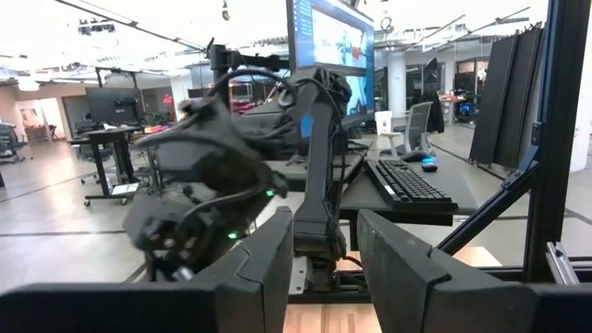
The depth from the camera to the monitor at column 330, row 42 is 0.87 metres.
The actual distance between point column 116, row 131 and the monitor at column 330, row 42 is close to 3.61 metres.
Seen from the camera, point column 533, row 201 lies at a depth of 0.46 metres.
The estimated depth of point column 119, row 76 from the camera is 4.92 metres.
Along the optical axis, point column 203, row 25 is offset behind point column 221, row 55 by 3.95 metres.
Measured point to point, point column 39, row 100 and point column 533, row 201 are 6.81 metres apart.
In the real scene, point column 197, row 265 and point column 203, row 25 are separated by 5.41 metres, point to point.
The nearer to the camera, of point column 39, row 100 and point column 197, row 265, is point column 197, row 265.
